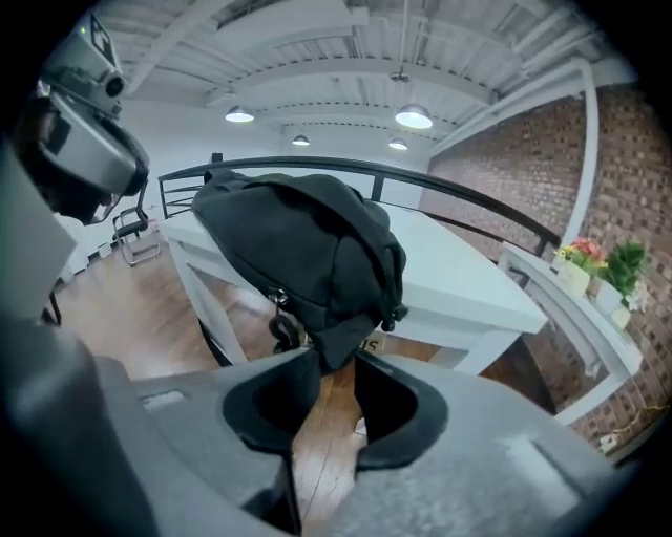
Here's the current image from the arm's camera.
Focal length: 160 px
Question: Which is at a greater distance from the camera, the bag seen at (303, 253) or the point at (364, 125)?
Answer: the point at (364, 125)

